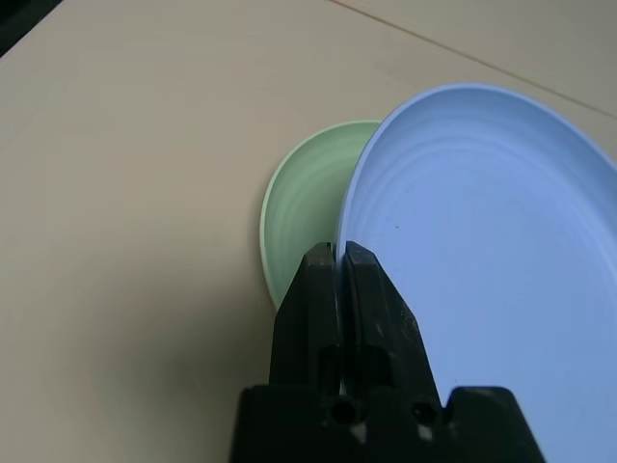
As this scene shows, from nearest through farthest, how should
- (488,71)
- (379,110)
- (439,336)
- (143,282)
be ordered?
(439,336), (143,282), (379,110), (488,71)

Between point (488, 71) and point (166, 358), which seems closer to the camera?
point (166, 358)

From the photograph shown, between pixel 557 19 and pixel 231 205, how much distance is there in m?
0.552

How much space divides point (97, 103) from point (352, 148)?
6.41 inches

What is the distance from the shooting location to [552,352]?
0.163 metres

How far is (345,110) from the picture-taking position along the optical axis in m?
0.294

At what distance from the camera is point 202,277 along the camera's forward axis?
0.639 feet

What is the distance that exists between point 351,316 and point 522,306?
4.57 inches

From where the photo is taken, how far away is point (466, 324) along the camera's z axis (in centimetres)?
15.7

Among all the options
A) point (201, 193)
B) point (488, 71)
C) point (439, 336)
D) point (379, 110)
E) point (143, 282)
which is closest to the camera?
point (439, 336)

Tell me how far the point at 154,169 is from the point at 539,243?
207mm

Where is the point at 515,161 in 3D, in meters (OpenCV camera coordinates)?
(0.099, -0.033, 0.182)

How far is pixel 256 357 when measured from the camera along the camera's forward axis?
0.182 metres

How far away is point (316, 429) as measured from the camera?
0.056 metres

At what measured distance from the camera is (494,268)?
6.63 inches

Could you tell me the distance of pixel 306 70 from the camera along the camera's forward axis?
12.07 inches

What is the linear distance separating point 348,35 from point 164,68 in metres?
0.177

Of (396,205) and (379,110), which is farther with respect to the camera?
(379,110)

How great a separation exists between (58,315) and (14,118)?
123 mm

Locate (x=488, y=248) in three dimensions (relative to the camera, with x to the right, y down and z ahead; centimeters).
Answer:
(8.1, 0.8, 17.0)

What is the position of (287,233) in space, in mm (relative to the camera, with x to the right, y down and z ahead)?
(-12, 2, 209)

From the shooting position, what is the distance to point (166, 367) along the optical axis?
0.169 meters

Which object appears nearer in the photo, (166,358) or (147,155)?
(166,358)
